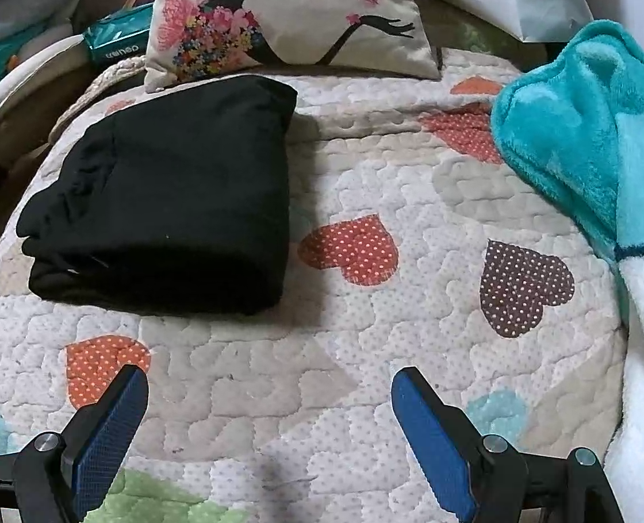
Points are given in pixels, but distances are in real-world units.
The distance from the spot at x=138, y=71 to the spot at x=58, y=233 is 39.0 centimetres.
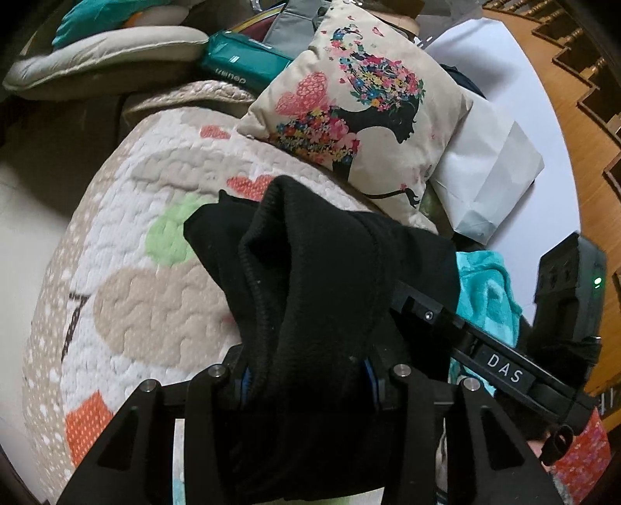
The distance from the pants located at x=322, y=295 to the blanket located at x=485, y=288 is 42.4 centimetres.
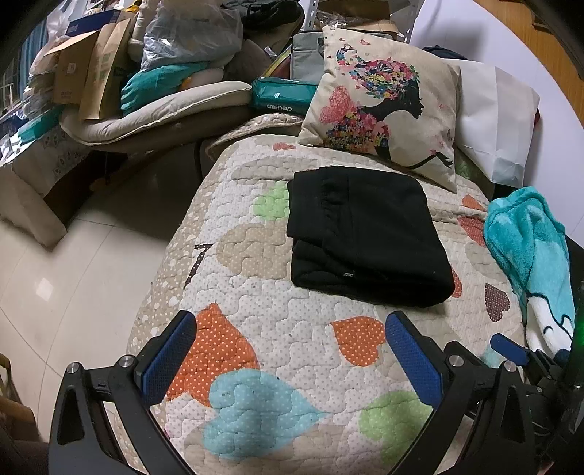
The distance from the quilted bed located at x=256, y=292 to the printed pillow located at x=380, y=106 is 41.5 centimetres.
